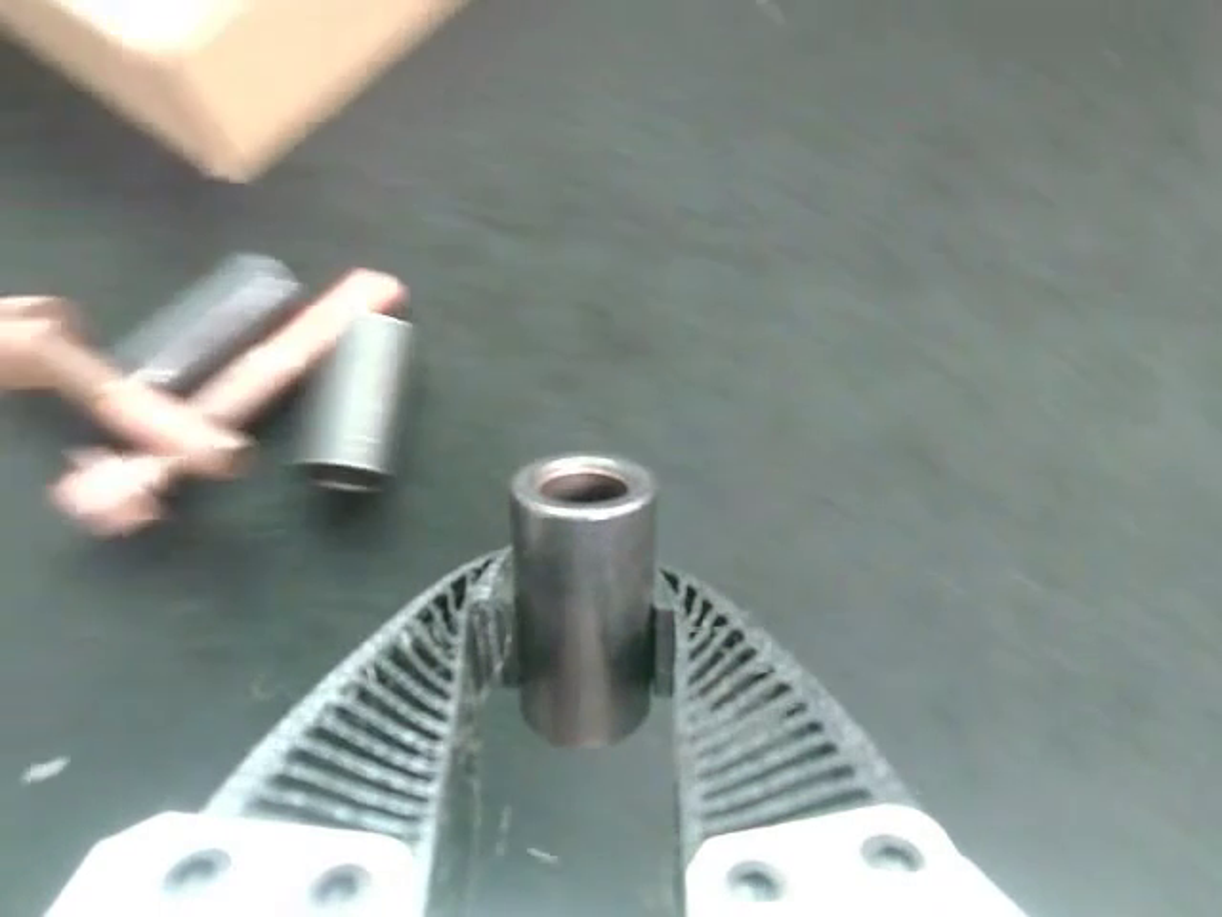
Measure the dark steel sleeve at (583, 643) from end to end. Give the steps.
Physical span ≈ 3.9 cm
Opposite edges: (583, 455), (583, 746)
Apparent span = 746 − 455 = 291 px
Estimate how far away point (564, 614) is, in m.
0.109
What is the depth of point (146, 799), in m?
0.166
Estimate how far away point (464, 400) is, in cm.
20.0
